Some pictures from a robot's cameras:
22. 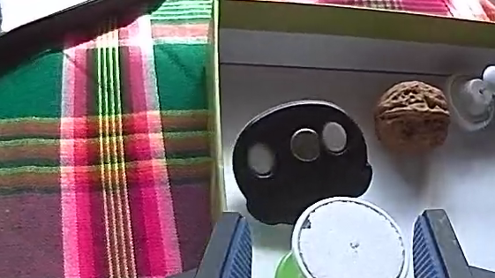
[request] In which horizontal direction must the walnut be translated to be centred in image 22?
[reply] left
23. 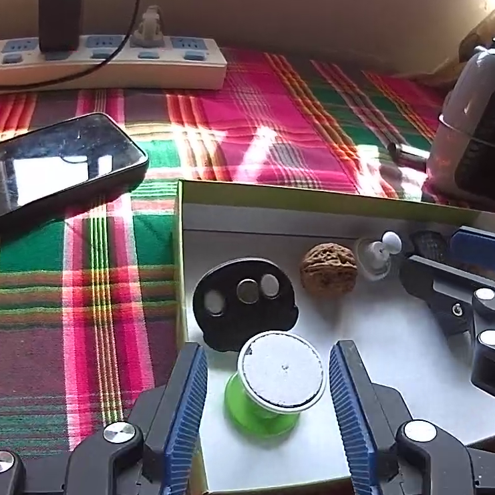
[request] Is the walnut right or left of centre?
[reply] right
